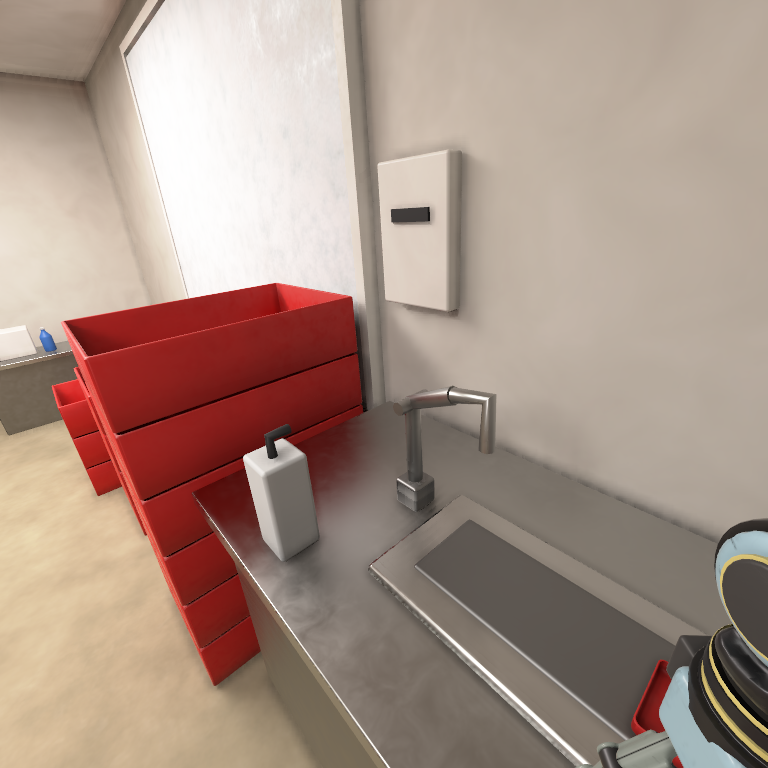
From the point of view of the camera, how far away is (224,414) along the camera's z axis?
126.1cm

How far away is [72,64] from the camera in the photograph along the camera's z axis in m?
3.377

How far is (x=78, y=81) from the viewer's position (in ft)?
12.354

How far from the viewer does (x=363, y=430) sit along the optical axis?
1.474 m

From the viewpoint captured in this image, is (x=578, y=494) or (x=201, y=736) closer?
(x=578, y=494)

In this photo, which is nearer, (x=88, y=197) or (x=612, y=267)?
(x=612, y=267)

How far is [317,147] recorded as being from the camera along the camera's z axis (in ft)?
4.795

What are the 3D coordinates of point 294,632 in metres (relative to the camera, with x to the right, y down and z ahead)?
(-0.177, 0.492, 0.779)

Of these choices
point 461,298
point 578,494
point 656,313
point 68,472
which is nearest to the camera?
point 656,313

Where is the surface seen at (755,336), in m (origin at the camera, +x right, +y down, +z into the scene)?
(0.723, -0.092, 0.765)

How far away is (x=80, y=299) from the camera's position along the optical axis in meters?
4.214

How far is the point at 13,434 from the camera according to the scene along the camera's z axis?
356.4cm

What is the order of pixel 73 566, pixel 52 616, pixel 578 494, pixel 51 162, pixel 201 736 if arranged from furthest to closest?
pixel 51 162 → pixel 73 566 → pixel 52 616 → pixel 201 736 → pixel 578 494

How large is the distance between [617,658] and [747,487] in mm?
492

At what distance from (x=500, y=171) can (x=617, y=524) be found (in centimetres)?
95.3

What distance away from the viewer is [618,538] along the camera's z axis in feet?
3.090

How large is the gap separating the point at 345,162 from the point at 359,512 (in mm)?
1156

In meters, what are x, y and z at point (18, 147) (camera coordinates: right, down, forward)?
(-3.364, -2.176, 3.620)

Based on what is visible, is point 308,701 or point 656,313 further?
point 308,701

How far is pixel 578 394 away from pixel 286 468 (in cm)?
78.8

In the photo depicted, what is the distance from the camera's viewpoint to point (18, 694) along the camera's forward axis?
1556mm

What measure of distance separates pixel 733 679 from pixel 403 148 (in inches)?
54.60

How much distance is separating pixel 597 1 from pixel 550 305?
614mm
